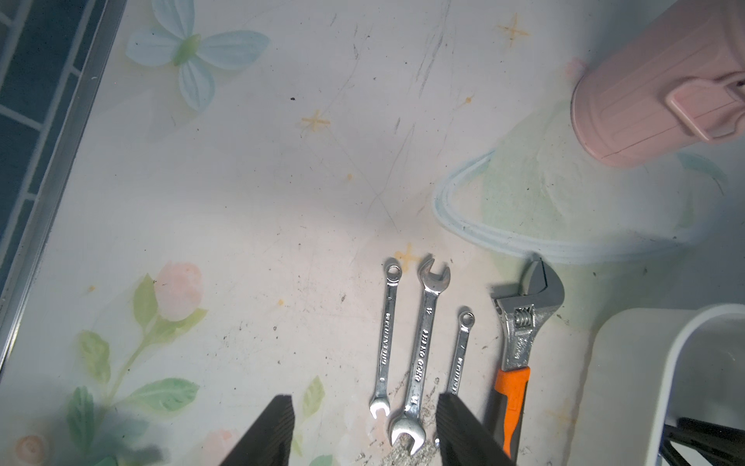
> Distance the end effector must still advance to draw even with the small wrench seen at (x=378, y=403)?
Approx. 3.0 inches.
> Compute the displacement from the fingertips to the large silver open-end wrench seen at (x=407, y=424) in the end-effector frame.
Should be 1.4 inches right, 5.3 inches down and 2.7 inches forward.
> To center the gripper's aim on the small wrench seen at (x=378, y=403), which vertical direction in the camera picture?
Looks like down.
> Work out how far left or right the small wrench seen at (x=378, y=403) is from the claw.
Looks like 0.4 inches right.
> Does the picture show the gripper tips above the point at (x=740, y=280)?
No.
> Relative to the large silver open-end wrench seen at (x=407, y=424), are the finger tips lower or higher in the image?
In the image, the finger tips appear higher than the large silver open-end wrench seen at (x=407, y=424).
